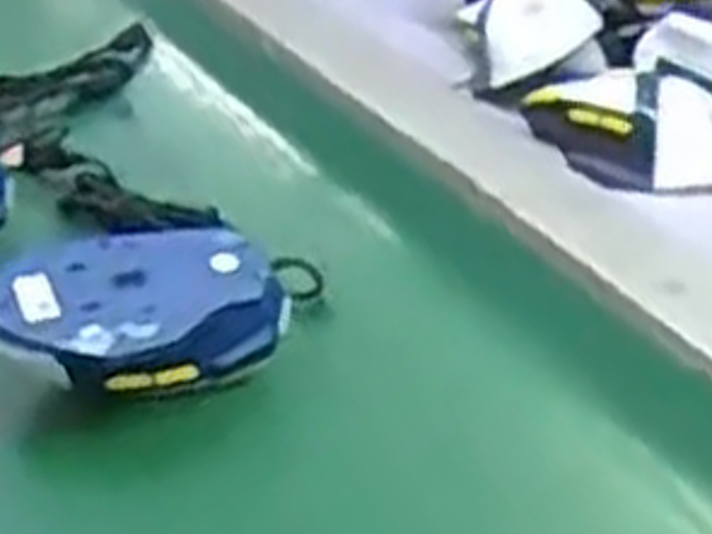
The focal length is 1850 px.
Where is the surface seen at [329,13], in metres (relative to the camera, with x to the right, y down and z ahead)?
(-0.017, -0.162, 1.180)

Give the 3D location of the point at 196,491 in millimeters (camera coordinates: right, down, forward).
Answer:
(-61, 86, 712)

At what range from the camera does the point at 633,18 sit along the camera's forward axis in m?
0.939

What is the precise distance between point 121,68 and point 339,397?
0.394 meters

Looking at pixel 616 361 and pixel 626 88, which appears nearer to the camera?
pixel 616 361

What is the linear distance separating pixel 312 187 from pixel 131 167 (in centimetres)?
9.5

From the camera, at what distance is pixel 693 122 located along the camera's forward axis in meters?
0.870

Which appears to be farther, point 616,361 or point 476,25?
point 476,25

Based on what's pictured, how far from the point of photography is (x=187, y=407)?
73.9cm

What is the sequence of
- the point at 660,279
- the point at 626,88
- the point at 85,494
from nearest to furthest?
the point at 85,494, the point at 660,279, the point at 626,88

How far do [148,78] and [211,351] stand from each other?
34.5 cm

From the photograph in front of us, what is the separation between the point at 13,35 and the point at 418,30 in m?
0.307

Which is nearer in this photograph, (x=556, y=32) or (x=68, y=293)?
(x=68, y=293)

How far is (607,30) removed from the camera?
0.941m

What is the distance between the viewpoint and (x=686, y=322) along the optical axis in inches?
29.93

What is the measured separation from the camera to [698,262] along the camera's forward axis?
79.2 cm

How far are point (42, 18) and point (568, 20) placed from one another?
1.342 ft

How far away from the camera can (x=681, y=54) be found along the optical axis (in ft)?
2.961

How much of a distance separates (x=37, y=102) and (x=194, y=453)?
0.362m

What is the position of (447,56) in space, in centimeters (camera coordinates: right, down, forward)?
(5.3, -12.1, 106.6)

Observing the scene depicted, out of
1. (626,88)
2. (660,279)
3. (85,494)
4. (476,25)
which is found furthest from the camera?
(476,25)

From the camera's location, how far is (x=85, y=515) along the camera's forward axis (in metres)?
0.702

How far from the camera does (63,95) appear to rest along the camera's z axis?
1.048m
